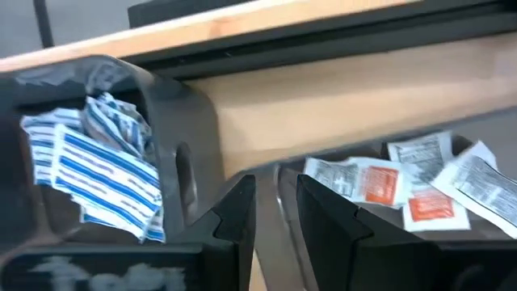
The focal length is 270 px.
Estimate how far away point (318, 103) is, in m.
0.167
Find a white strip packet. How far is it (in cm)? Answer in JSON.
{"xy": [433, 212], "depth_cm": 15.6}
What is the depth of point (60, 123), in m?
0.182
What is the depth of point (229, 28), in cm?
16.5
